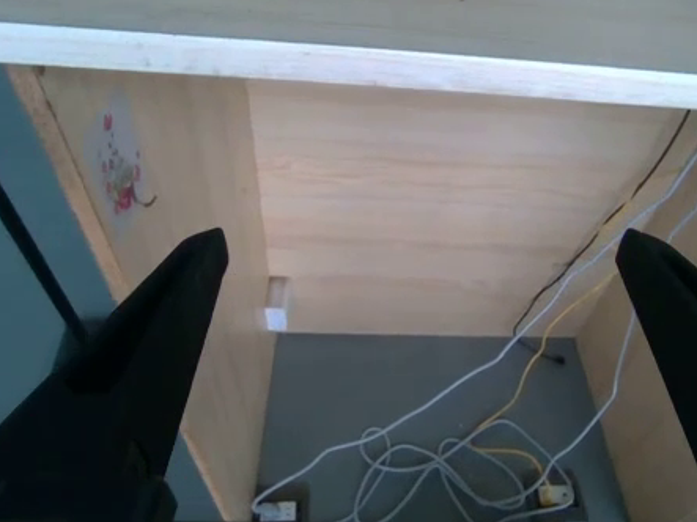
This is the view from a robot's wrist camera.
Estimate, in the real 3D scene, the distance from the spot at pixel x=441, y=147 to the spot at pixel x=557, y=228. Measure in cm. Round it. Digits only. 32
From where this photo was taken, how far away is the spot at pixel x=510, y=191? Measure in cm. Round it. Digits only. 95
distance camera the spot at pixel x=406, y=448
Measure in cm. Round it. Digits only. 111
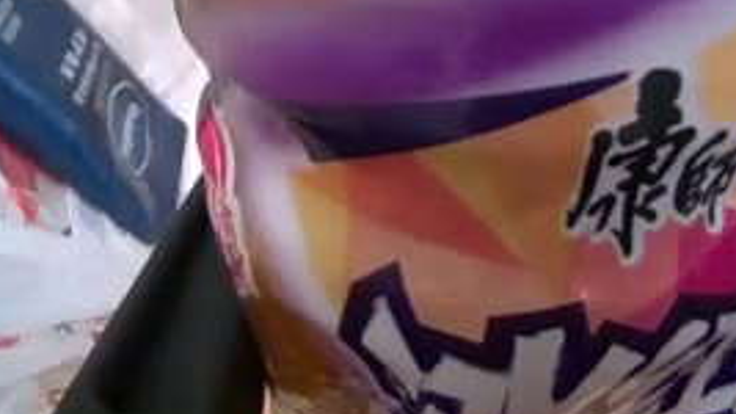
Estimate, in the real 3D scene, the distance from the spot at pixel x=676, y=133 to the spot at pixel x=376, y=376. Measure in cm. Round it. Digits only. 3
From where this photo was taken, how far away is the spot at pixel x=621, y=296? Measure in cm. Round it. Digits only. 7
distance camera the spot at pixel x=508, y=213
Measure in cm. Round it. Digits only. 7
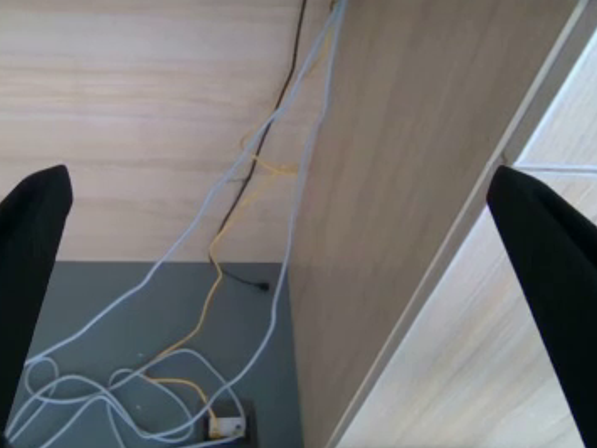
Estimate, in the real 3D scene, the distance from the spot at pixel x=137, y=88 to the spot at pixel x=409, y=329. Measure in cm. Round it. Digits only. 61
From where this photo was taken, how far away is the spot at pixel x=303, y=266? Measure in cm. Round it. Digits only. 113
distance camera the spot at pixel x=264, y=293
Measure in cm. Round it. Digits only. 127
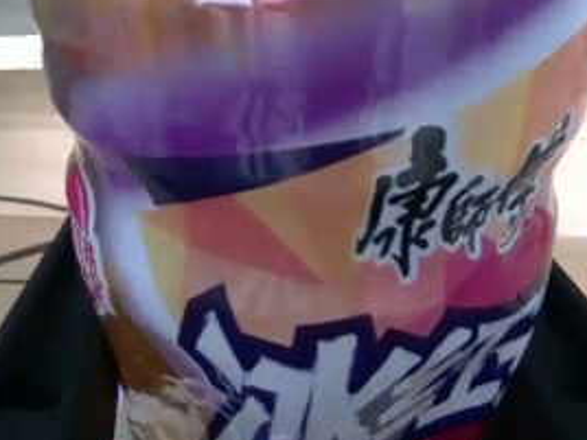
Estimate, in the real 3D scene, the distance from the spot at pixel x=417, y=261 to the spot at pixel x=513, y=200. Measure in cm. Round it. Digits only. 1
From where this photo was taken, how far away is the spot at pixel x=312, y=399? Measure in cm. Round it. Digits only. 8
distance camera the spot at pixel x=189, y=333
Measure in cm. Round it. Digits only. 8
